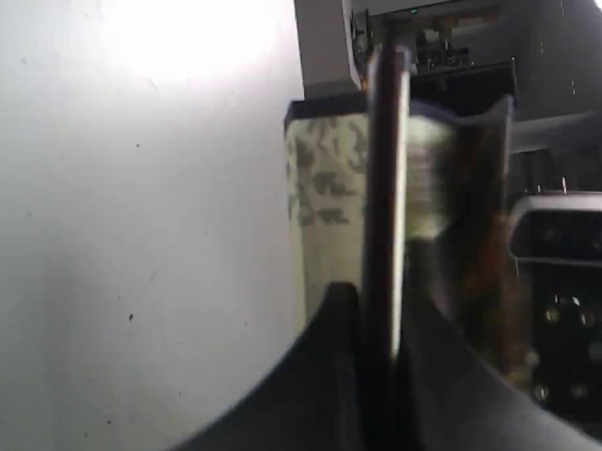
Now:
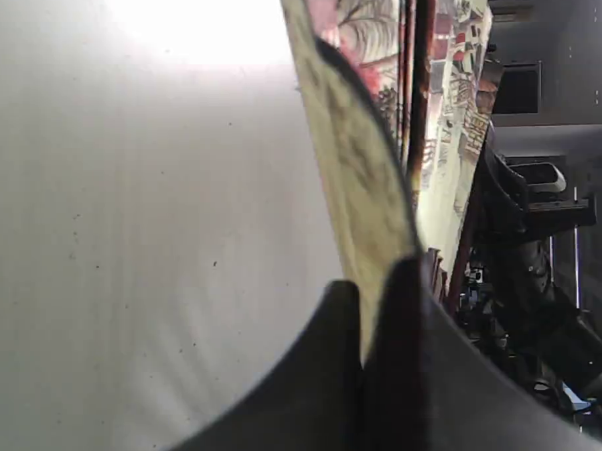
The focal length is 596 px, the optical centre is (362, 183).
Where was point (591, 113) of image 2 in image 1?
[569, 104]
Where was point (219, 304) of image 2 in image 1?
[145, 370]
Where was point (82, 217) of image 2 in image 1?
out of view
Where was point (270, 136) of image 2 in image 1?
[202, 160]
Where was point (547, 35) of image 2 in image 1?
[516, 32]
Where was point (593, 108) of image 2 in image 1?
[570, 99]
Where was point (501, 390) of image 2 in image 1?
on the gripper
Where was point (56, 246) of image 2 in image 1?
out of view
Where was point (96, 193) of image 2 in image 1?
out of view
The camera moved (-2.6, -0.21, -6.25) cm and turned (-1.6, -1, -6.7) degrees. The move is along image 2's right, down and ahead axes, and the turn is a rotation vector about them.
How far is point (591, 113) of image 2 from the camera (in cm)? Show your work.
Match in image 1: (569, 104)
Lens distortion: small
Without the rotation = (569, 104) rotated by (1.6, 1, 6.7) degrees = (590, 112)
Parallax in x = 590 - 591 = -1 px, too small to triangulate
Depth by eye: about 545.0 cm
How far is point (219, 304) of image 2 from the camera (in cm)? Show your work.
Match in image 1: (145, 370)
Lens distortion: small
Without the rotation = (145, 370) rotated by (1.6, 1, 6.7) degrees = (139, 325)
Parallax in x = 139 - 219 = -80 px
Pixels from centre = 139 - 362 = -223 px
Depth = (focal length * move right - pixels from centre * move ahead) / parallax = (596 * (-2.6) - (-223) * (-6.25)) / (-80) = (-1549.6 - 1393.75) / (-80) = -2943.35 / (-80) = 36.8 cm
